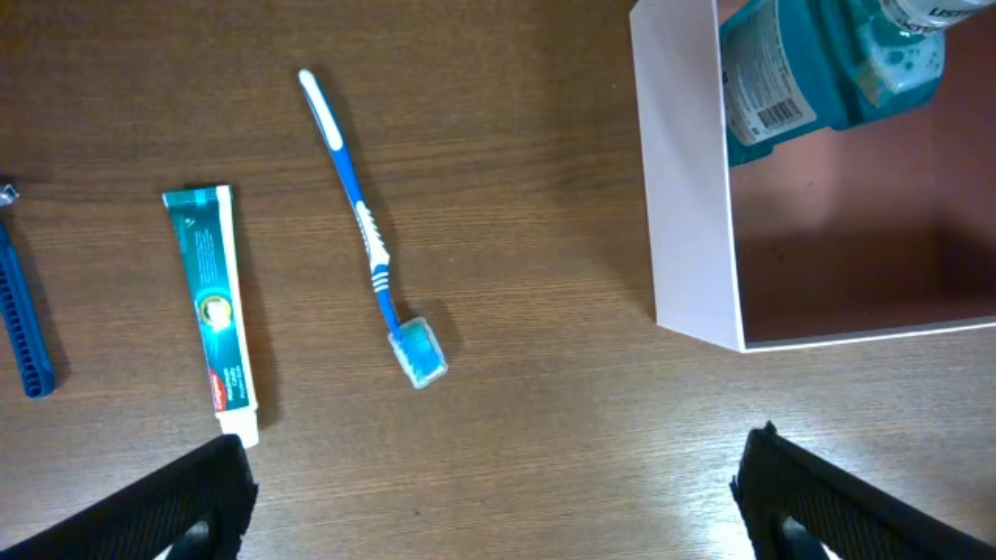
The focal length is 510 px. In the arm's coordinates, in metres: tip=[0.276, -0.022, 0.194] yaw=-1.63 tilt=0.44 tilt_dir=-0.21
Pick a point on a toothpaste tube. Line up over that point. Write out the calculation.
Toothpaste tube: pixel (198, 207)
Going straight down, the gripper lands at: (472, 332)
Error right in the picture ≈ -0.150 m
Error up in the picture ≈ 0.070 m
Picture right, in the arm's axes = (cos(yaw), sin(yaw)) = (cos(-1.63), sin(-1.63)) = (-0.059, -0.998)
Picture up, in the arm's axes = (-sin(yaw), cos(yaw)) = (0.998, -0.059)
Move = error right × picture right + error up × picture up = -0.150 × (-0.059, -0.998) + 0.070 × (0.998, -0.059) = (0.079, 0.146) m
Goal = tip + move = (0.276, -0.022) + (0.079, 0.146) = (0.355, 0.124) m
Length of the move = √(0.079² + 0.146²) = 0.166 m
Already lined up (within 0.02 m)? 0.166 ≥ 0.02, so no
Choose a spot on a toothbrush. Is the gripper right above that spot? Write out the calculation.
Toothbrush: pixel (410, 336)
Going straight down, the gripper lands at: (472, 332)
Error right in the picture ≈ -0.036 m
Error up in the picture ≈ -0.001 m
Picture right, in the arm's axes = (cos(yaw), sin(yaw)) = (cos(-1.63), sin(-1.63)) = (-0.059, -0.998)
Picture up, in the arm's axes = (-sin(yaw), cos(yaw)) = (0.998, -0.059)
Move = error right × picture right + error up × picture up = -0.036 × (-0.059, -0.998) + (-0.001) × (0.998, -0.059) = (0.001, 0.036) m
Goal = tip + move = (0.276, -0.022) + (0.001, 0.036) = (0.277, 0.014) m
Length of the move = √(0.001² + 0.036²) = 0.036 m
Lined up (within 0.02 m)? 0.036 ≥ 0.02, so no
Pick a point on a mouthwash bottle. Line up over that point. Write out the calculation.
Mouthwash bottle: pixel (831, 61)
Going straight down, the gripper lands at: (472, 332)
Error right in the picture ≈ 0.134 m
Error up in the picture ≈ 0.117 m
Picture right, in the arm's axes = (cos(yaw), sin(yaw)) = (cos(-1.63), sin(-1.63)) = (-0.059, -0.998)
Picture up, in the arm's axes = (-sin(yaw), cos(yaw)) = (0.998, -0.059)
Move = error right × picture right + error up × picture up = 0.134 × (-0.059, -0.998) + 0.117 × (0.998, -0.059) = (0.109, -0.141) m
Goal = tip + move = (0.276, -0.022) + (0.109, -0.141) = (0.385, -0.163) m
Length of the move = √(0.109² + (-0.141)²) = 0.178 m
Already lined up (within 0.02 m)? 0.178 ≥ 0.02, so no
